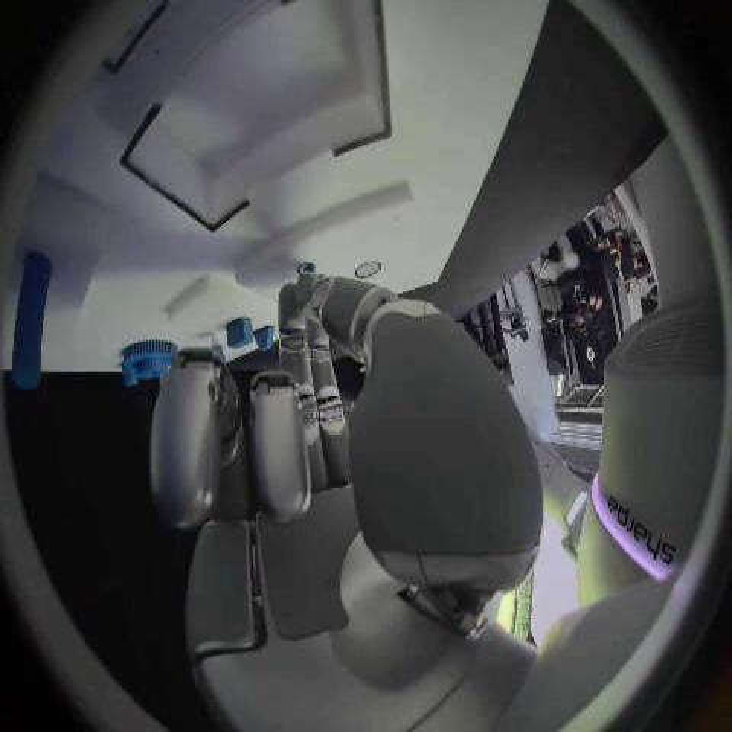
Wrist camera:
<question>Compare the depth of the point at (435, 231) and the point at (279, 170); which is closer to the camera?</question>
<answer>The point at (279, 170).</answer>
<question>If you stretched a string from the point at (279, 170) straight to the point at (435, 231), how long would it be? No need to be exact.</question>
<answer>13 centimetres.</answer>
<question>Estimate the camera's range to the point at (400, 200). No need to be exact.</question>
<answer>10 centimetres.</answer>
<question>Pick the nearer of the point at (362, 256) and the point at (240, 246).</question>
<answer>The point at (240, 246).</answer>
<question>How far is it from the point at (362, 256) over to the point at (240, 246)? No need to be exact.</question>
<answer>8 centimetres.</answer>
